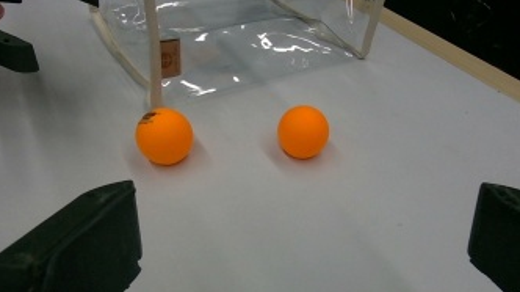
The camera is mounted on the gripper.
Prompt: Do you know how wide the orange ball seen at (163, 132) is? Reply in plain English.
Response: The orange ball seen at (163, 132) measures 1.5 inches across.

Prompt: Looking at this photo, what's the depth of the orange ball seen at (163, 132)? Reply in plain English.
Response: Relative to the camera, the orange ball seen at (163, 132) sits at a depth of 9.0 inches.

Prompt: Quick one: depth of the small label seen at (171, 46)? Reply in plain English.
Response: The distance from the camera to the small label seen at (171, 46) comes out to 10.3 inches.

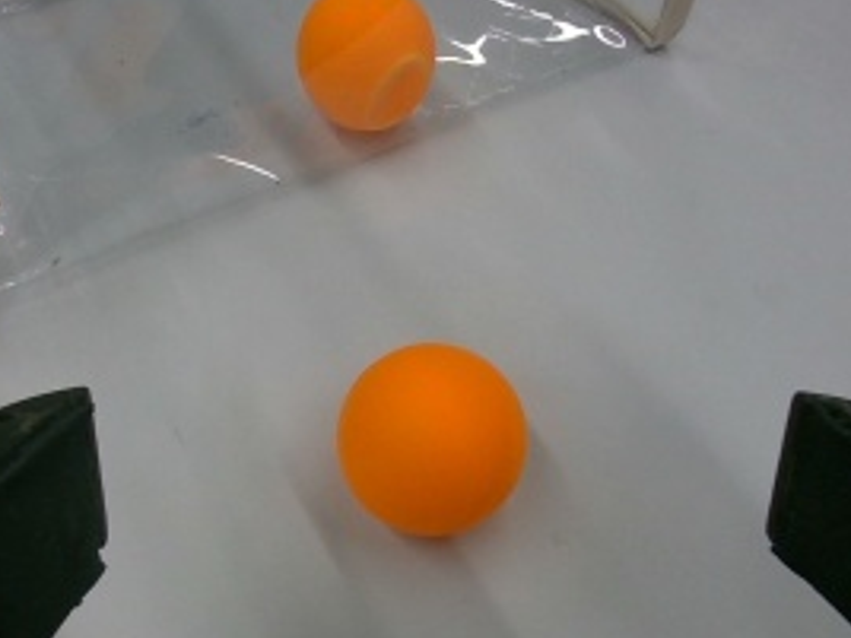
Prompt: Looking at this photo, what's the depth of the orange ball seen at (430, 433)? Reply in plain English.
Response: Relative to the camera, the orange ball seen at (430, 433) sits at a depth of 5.1 inches.

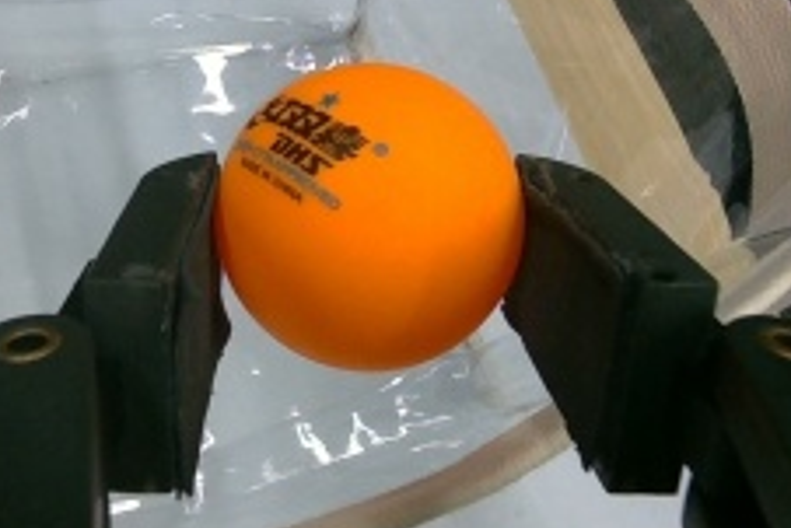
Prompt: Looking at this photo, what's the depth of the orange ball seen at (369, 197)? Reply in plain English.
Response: Relative to the camera, the orange ball seen at (369, 197) sits at a depth of 2.8 inches.

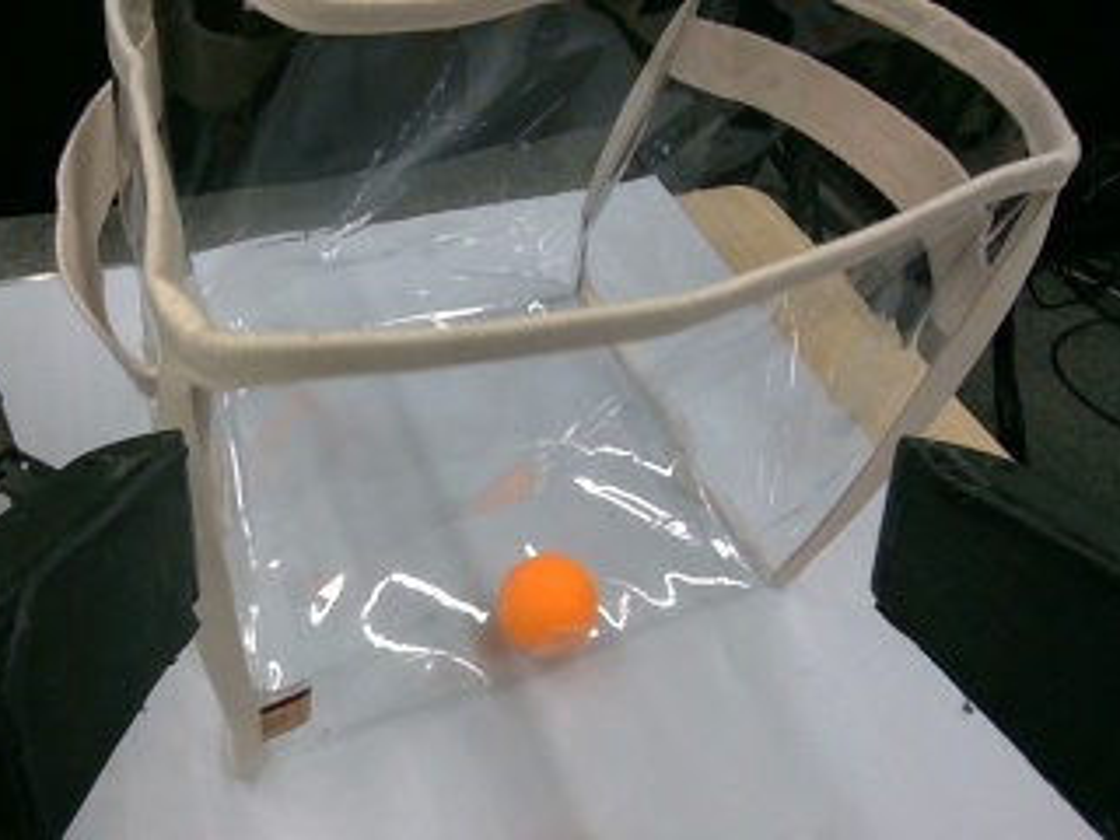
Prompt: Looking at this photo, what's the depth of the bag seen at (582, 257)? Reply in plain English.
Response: Relative to the camera, the bag seen at (582, 257) sits at a depth of 16.9 inches.

